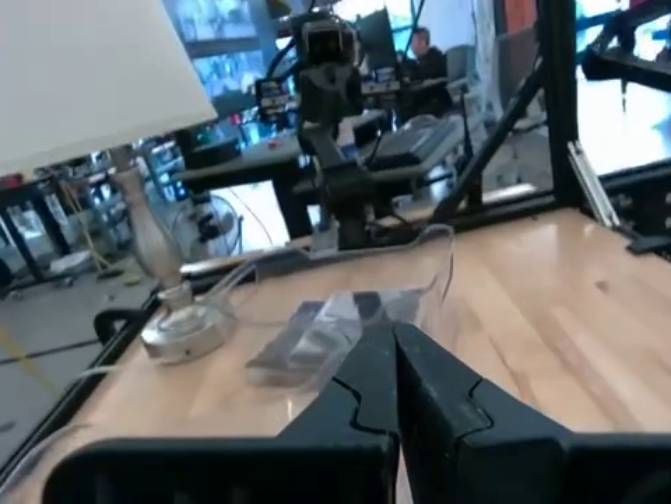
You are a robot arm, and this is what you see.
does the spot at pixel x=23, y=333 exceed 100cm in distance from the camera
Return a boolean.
True

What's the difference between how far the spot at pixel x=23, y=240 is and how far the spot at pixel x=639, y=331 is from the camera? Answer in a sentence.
The difference in camera distance, the spot at pixel x=23, y=240 minus the spot at pixel x=639, y=331, is 360.4cm.

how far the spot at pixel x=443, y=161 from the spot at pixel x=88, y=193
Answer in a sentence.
The spot at pixel x=88, y=193 lies at a distance from the spot at pixel x=443, y=161 of about 394.4cm.

